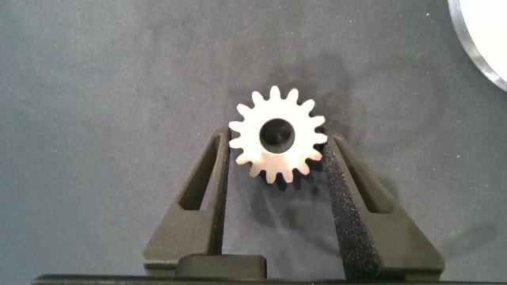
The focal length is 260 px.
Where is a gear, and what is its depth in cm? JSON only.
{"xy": [277, 139], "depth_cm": 13.0}
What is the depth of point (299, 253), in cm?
14.7
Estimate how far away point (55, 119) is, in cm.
14.5
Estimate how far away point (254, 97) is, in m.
0.114
